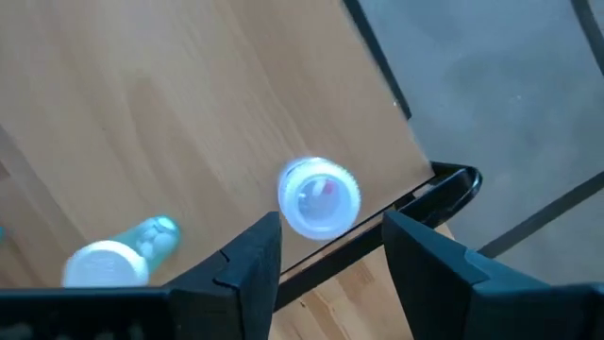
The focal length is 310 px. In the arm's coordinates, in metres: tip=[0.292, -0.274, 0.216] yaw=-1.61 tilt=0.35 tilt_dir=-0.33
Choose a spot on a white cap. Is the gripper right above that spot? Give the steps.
White cap: at (106, 264)
Going straight down, the gripper lands at: (330, 216)
Error right in the image: about -0.085 m
Error up in the image: about -0.017 m
Image right, in the arm's axes = (cos(yaw), sin(yaw)) = (cos(-1.61), sin(-1.61)) = (-0.039, -0.999)
Image up, in the arm's axes = (-sin(yaw), cos(yaw)) = (0.999, -0.039)
Move = error right * image right + error up * image up = -0.085 * (-0.039, -0.999) + (-0.017) * (0.999, -0.039) = (-0.014, 0.086) m
Target = tip + move = (0.292, -0.274) + (-0.014, 0.086) = (0.278, -0.188) m
Length of the move = sqrt((-0.014)^2 + 0.086^2) = 0.087 m
Lined up (within 0.02 m)? 0.087 >= 0.02, so no
